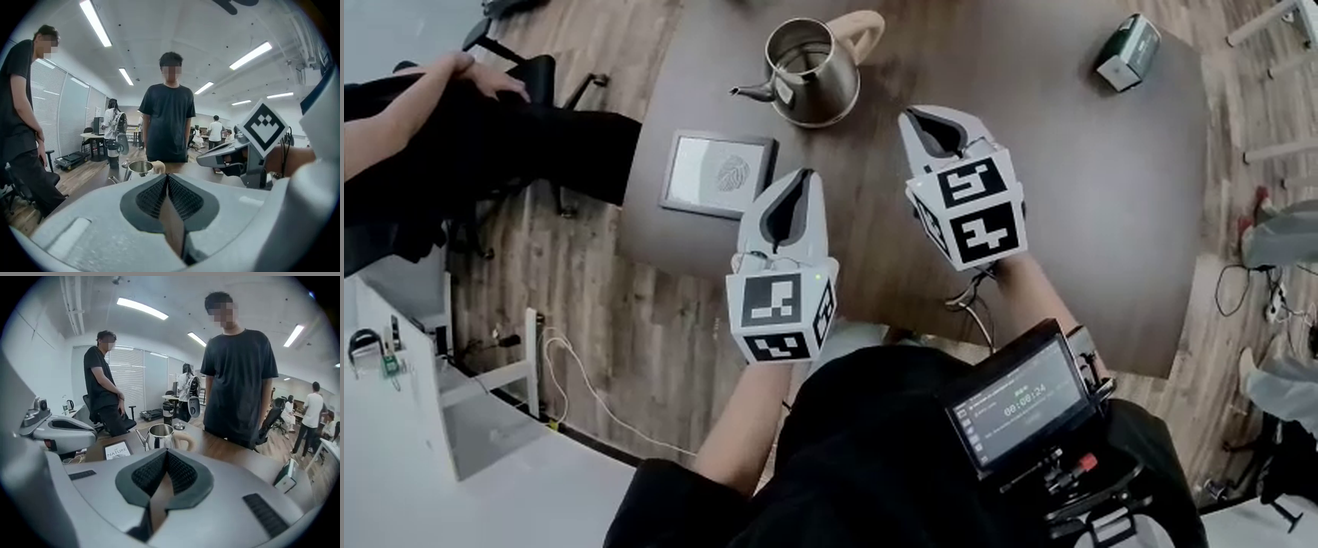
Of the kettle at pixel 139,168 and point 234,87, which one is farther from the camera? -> point 234,87
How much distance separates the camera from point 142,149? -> about 3.48 m
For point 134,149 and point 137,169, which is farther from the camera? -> point 134,149
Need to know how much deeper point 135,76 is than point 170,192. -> about 3.46 m
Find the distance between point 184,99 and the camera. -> about 0.70 m
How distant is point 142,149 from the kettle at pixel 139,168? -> about 3.38 m
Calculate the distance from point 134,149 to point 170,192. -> about 3.60 m
